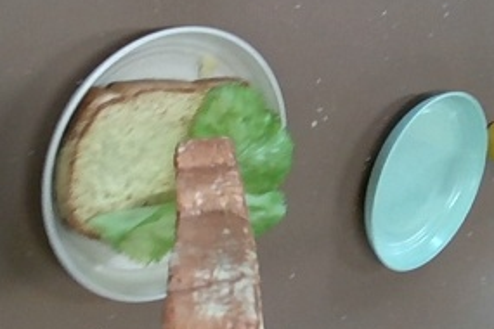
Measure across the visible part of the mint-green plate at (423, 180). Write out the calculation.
Actual size ≈ 19.7 cm
Opposite edges: (383, 263), (467, 94)
Apparent size = √((467 − 383)² + (263 − 94)²) = 189 px
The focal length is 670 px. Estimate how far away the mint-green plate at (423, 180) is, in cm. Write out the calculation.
Depth = focal length × actual size / apparent size = 670 × 19.7 / 189 = 69.8 cm
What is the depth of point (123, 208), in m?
0.444
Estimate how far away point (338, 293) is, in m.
0.698
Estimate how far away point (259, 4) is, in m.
0.499
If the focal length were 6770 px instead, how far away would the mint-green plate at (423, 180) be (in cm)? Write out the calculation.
Depth = focal length × actual size / apparent size = 6770 × 19.7 / 189 = 705.7 cm
